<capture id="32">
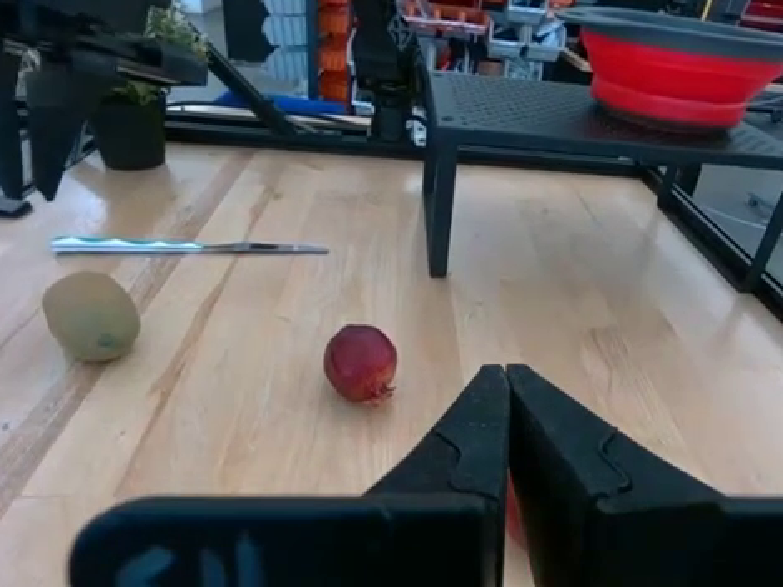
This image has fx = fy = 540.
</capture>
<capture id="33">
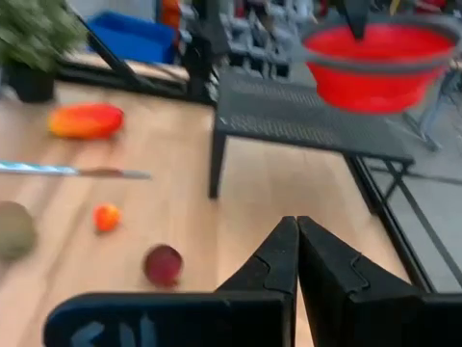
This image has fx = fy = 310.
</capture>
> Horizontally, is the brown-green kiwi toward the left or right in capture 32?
left
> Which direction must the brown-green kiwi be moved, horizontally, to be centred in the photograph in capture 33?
right
